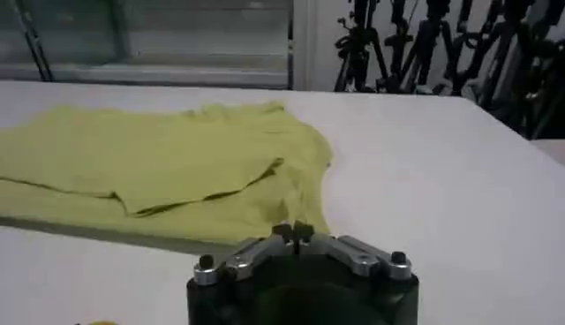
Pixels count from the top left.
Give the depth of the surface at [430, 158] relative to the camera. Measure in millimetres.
371
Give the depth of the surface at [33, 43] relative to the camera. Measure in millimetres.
1071
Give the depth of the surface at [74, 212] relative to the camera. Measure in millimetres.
276
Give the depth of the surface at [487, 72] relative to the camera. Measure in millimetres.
1077
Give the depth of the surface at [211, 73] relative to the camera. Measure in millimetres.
1100
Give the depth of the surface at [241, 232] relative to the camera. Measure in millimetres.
245
